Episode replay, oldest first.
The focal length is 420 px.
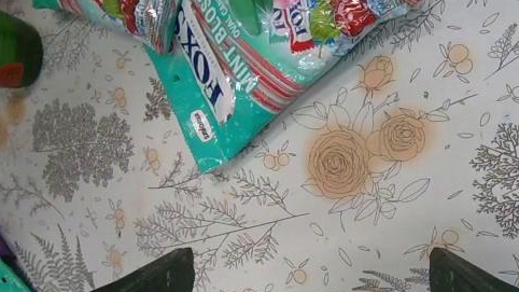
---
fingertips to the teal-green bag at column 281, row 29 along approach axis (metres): 0.143
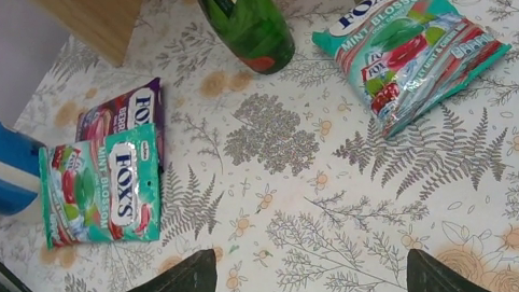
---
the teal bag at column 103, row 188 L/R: left
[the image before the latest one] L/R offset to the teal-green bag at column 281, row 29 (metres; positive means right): -0.017
